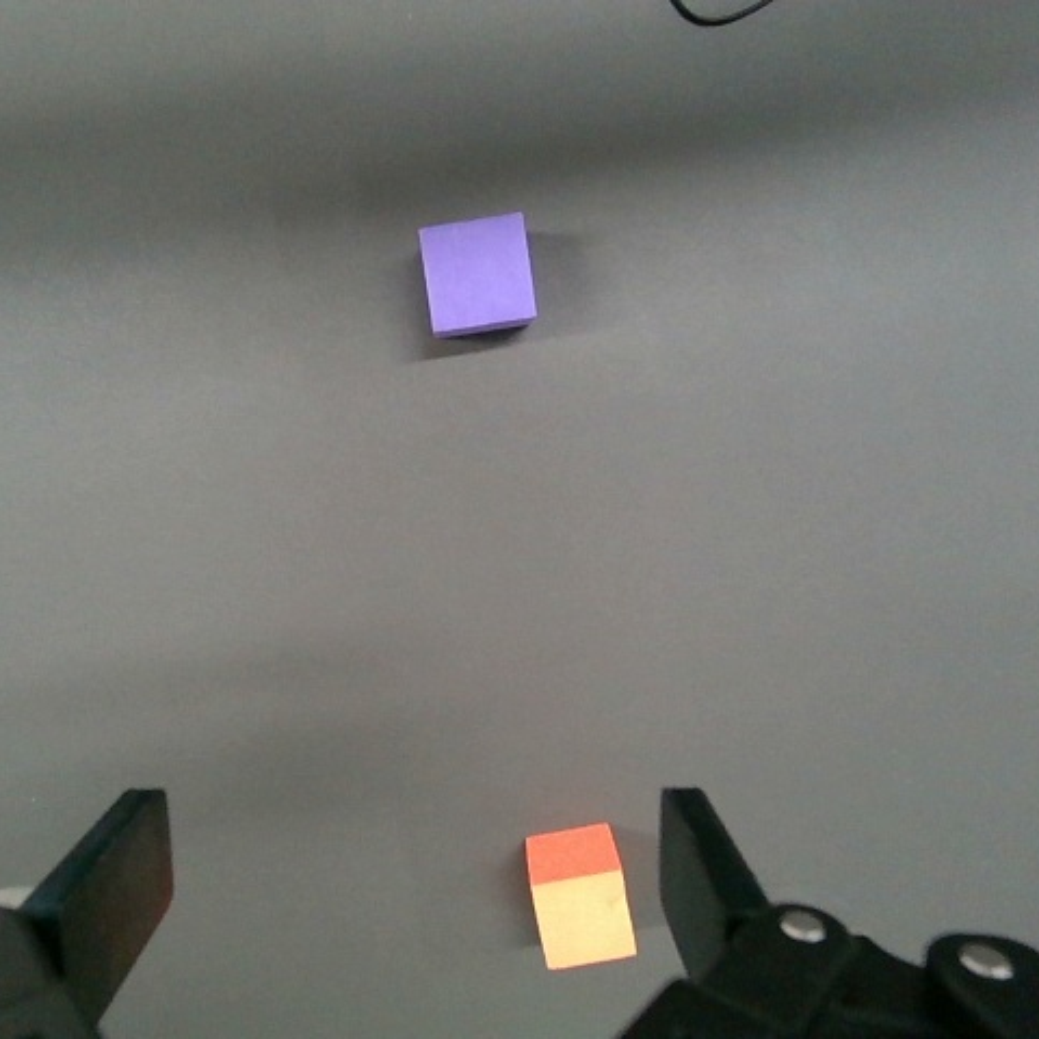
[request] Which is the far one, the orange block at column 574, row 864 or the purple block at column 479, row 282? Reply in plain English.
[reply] That's the orange block.
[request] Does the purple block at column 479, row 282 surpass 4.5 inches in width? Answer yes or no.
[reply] no
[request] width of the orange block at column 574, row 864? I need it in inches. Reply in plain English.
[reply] Close to 2.3 inches.
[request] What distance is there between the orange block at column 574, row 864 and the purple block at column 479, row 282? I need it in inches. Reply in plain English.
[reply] Close to 14.9 inches.
